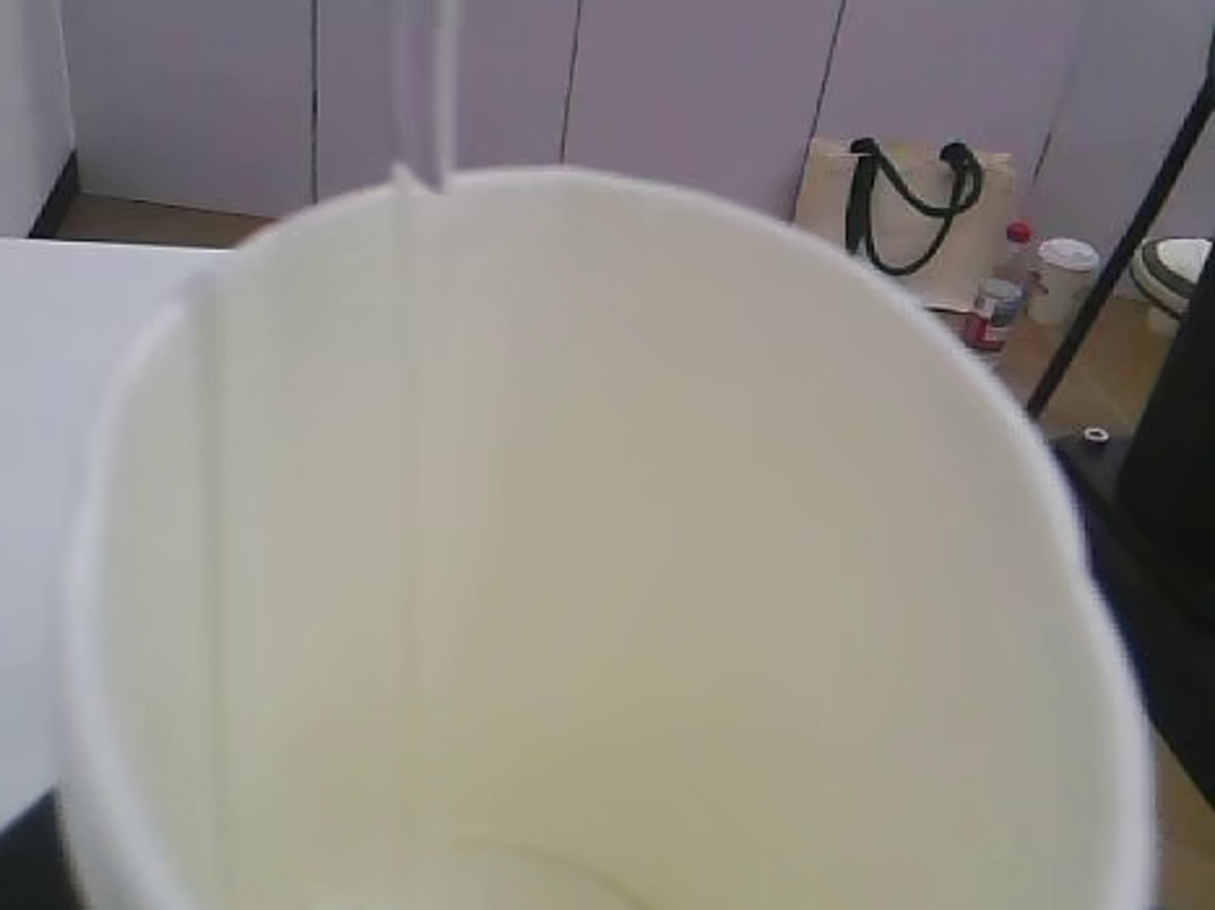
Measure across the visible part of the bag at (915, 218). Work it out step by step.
Actual size ~ 36.0 cm
Edges: (801, 195), (1002, 236)
Size in pixels = sqrt((1002 - 801)**2 + (236 - 195)**2) = 205 px
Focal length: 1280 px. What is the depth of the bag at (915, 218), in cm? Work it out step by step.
Distance = focal length * actual size / size in pixels = 1280 * 36.0 / 205 = 224.8 cm
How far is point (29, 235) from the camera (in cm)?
182.6
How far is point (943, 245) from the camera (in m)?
2.211
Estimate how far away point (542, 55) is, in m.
1.985
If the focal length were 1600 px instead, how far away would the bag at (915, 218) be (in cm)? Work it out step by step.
Distance = focal length * actual size / size in pixels = 1600 * 36.0 / 205 = 281.0 cm
